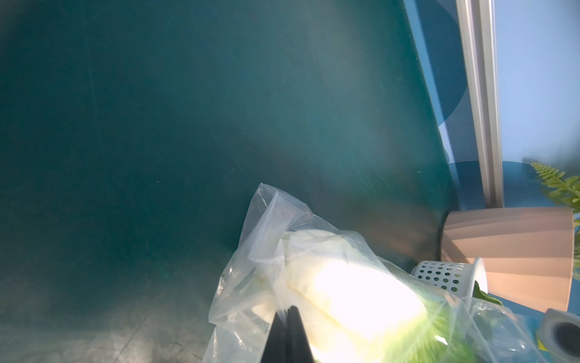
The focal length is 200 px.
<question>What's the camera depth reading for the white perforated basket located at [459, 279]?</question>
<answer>approximately 0.297 metres</answer>
